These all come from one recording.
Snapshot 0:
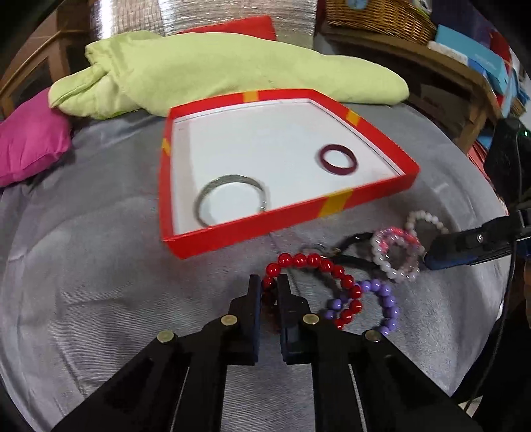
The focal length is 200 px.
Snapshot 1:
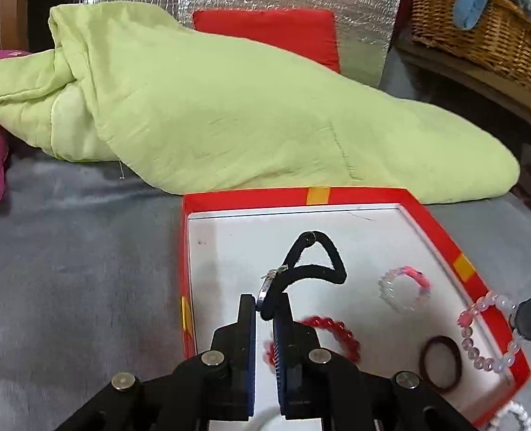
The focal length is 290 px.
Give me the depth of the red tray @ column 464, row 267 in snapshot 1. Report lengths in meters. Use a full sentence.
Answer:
Seen from the camera, the red tray @ column 464, row 267 in snapshot 1 lies at a depth of 0.236 meters.
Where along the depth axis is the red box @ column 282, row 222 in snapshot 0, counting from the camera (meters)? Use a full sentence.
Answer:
The photo places the red box @ column 282, row 222 in snapshot 0 at a depth of 0.157 meters.
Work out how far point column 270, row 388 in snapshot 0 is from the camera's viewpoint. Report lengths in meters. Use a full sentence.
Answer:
The distance from the camera to point column 270, row 388 in snapshot 0 is 0.097 meters.
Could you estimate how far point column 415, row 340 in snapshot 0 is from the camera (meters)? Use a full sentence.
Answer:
From where the picture was taken, point column 415, row 340 in snapshot 0 is about 0.107 meters away.
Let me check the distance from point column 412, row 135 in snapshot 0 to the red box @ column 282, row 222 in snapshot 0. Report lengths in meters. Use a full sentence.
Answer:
A straight line from point column 412, row 135 in snapshot 0 to the red box @ column 282, row 222 in snapshot 0 would be 0.381 meters long.
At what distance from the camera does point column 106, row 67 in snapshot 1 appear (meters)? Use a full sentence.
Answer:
Looking through the camera, point column 106, row 67 in snapshot 1 is about 0.225 meters away.
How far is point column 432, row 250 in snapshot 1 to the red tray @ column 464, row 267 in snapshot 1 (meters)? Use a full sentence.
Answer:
The distance separating point column 432, row 250 in snapshot 1 and the red tray @ column 464, row 267 in snapshot 1 is roughly 0.048 meters.
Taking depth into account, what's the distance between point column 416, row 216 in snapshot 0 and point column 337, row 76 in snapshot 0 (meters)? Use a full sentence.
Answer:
Going straight from point column 416, row 216 in snapshot 0 to point column 337, row 76 in snapshot 0 covers 0.348 meters.
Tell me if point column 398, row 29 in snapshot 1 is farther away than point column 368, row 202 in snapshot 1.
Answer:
Yes.
